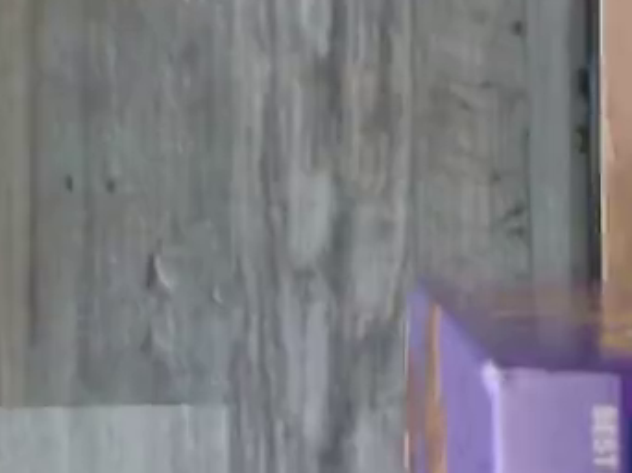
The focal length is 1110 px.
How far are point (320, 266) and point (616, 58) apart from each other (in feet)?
0.476

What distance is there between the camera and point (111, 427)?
0.455 m

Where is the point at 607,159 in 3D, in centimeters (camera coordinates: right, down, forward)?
(10.2, -2.7, 38.4)

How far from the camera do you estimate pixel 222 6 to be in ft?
1.495

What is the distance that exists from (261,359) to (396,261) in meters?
0.067

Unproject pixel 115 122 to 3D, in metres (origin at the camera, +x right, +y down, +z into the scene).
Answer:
(-0.081, -0.046, 0.457)

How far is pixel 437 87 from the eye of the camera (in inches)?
17.82

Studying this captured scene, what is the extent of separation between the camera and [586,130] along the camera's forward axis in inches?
15.57

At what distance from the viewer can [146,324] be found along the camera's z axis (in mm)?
455

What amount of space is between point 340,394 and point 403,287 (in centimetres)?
5.0

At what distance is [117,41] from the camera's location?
1.500ft

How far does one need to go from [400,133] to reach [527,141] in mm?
52

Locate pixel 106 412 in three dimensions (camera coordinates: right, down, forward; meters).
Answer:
(-0.084, 0.070, 0.455)

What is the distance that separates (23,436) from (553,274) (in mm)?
223

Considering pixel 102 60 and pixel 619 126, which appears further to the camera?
pixel 102 60

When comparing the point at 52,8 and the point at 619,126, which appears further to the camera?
the point at 52,8

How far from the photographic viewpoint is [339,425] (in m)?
0.452

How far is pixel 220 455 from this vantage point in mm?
453

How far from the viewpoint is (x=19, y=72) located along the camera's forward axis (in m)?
0.458

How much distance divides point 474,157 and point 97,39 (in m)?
0.161

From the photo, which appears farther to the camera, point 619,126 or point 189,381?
point 189,381
